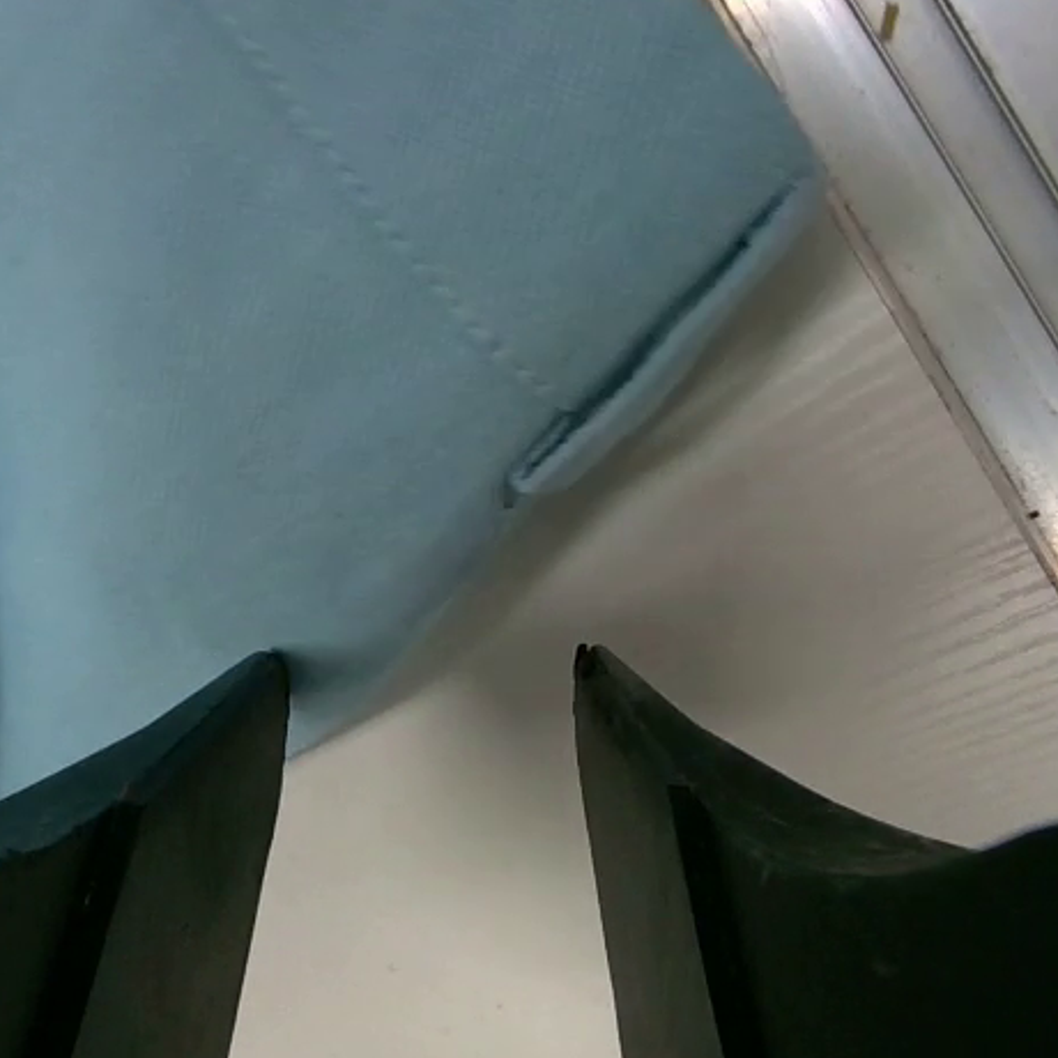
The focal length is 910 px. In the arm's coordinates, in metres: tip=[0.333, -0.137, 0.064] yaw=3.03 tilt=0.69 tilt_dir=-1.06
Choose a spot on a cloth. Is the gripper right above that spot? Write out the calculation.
Cloth: at (169, 327)
Spot straight below the gripper: (520, 591)
Offset right in the image: about -0.060 m
Offset up in the image: about 0.053 m
Image right, in the arm's axes = (cos(yaw), sin(yaw)) = (cos(3.03), sin(3.03)) = (-0.994, 0.111)
Image up, in the arm's axes = (-sin(yaw), cos(yaw)) = (-0.111, -0.994)
Move = offset right * image right + offset up * image up = -0.060 * (-0.994, 0.111) + 0.053 * (-0.111, -0.994) = (0.054, -0.059) m
New position = tip + move = (0.333, -0.137) + (0.054, -0.059) = (0.387, -0.196) m
Distance to move = sqrt(0.054^2 + (-0.059)^2) = 0.080 m
Lined up (within 0.02 m)? 0.080 >= 0.02, so no
